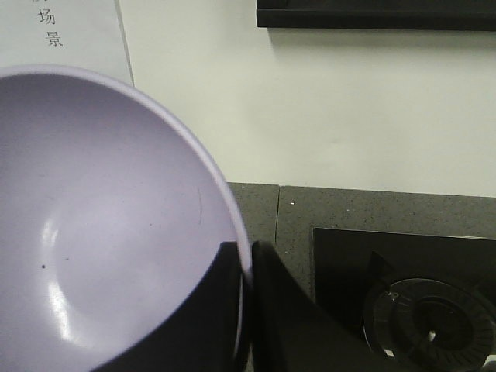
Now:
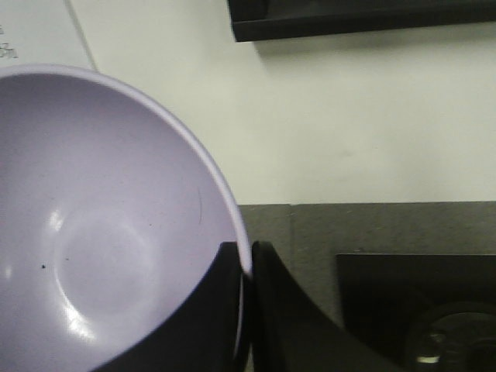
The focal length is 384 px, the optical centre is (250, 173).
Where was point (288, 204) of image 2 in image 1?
[277, 185]
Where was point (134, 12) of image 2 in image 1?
out of view
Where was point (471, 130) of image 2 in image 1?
[439, 132]
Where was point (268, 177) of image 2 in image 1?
[262, 156]
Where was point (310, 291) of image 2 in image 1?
[291, 254]
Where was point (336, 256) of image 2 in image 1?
[314, 230]
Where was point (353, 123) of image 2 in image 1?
[342, 114]
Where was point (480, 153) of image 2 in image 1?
[444, 153]
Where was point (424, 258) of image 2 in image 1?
[390, 235]
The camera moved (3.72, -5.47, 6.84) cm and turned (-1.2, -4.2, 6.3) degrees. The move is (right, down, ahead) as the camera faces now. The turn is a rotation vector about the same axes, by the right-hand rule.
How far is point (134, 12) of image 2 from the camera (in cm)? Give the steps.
Same point in image 1: out of view, so can't triangulate
Depth by eye ≈ 45.3 cm
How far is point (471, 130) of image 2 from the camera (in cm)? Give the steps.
Same point in image 1: (439, 132)
Lens distortion: small
Corrected for the turn = (439, 132) rotated by (1.2, 4.2, -6.3) degrees = (470, 99)
Shift in y = 99 − 130 = -31 px
Pixels from centre = 99 − 173 = -74 px
Depth = (focal length × move down − pixels from centre × move ahead) ÷ shift = (384 × (-5.47) − (-74) × 6.84) ÷ (-31) = (-2100.48 − (-506.16)) ÷ (-31) = -1594.32 ÷ (-31) = 51.4 cm
